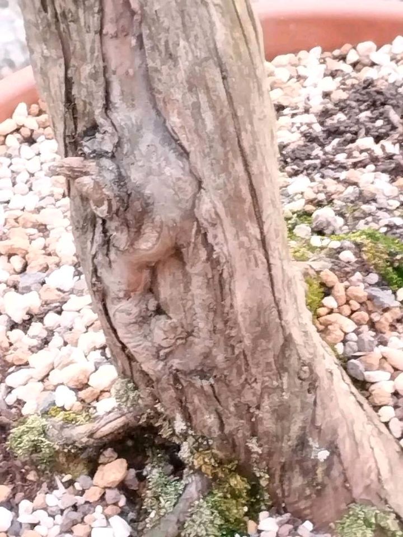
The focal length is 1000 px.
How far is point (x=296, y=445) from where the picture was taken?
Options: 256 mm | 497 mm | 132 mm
256 mm
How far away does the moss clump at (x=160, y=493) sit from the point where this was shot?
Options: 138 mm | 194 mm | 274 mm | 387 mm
274 mm
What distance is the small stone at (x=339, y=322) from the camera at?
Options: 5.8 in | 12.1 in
12.1 in
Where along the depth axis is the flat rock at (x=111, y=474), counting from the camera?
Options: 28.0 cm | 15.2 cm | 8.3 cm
28.0 cm
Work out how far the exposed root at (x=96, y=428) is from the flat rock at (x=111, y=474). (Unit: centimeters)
1.4 cm
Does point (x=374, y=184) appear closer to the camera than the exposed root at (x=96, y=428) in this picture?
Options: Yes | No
No
